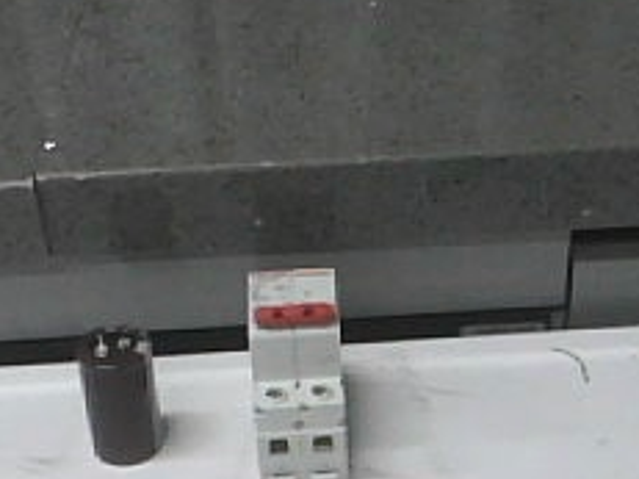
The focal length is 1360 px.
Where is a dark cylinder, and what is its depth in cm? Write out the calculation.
Pixel: (117, 353)
Edge pixels: (111, 331), (130, 463)
Span in the image = sqrt((130 - 111)^2 + (463 - 331)^2) = 133 px
Physical span ≈ 5.6 cm
Depth = focal length * physical span / span in the image = 1360 * 5.6 / 133 = 57.3 cm
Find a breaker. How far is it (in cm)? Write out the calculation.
Pixel: (294, 311)
Edge pixels: (254, 380), (342, 375)
Span in the image = sqrt((342 - 254)^2 + (380 - 375)^2) = 88 px
Physical span ≈ 3.4 cm
Depth = focal length * physical span / span in the image = 1360 * 3.4 / 88 = 52.5 cm
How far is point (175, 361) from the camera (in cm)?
61.5
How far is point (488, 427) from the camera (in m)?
0.57
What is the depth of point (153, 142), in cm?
58.0
